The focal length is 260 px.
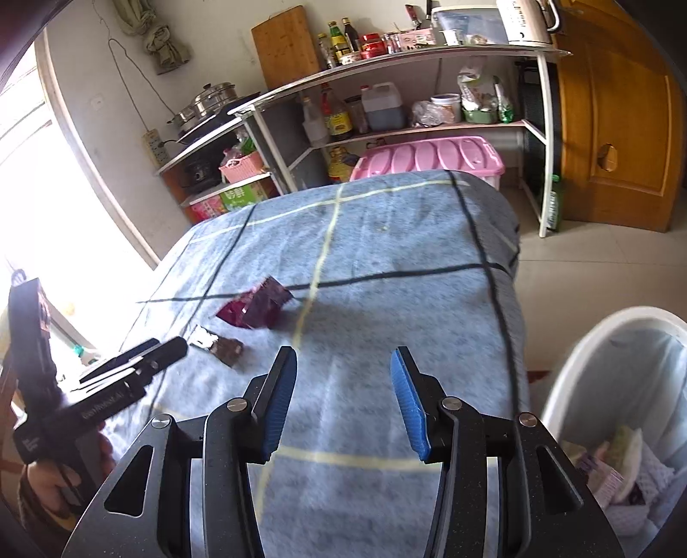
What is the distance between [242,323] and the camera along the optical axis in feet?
0.710

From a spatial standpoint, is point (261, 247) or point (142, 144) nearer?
point (261, 247)

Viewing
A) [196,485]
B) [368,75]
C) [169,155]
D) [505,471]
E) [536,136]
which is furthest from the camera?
[169,155]

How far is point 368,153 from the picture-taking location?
1029 millimetres

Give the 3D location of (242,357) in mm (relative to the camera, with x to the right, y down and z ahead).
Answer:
(-90, 63, 224)

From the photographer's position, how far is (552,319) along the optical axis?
0.611 metres

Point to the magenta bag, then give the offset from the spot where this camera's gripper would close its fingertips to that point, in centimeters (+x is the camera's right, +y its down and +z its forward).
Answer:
(258,309), offset (-7.0, -1.9, 8.2)

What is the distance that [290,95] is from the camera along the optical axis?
1005mm

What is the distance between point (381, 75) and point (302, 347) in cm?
120.8

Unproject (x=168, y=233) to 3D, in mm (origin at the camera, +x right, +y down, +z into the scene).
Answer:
(-967, -307, 1225)

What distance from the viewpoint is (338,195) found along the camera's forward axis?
366mm

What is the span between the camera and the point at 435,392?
8.5 centimetres

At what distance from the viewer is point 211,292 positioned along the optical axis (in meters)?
0.320

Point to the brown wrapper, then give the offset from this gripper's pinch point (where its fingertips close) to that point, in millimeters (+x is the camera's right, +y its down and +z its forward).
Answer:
(223, 346), offset (-113, 18, 101)

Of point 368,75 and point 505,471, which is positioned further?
point 368,75

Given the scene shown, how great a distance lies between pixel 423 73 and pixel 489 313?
1206 millimetres

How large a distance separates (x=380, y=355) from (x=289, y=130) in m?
1.137

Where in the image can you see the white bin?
[593,356]

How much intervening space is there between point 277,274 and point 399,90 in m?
1.115

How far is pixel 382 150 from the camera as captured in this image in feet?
3.288
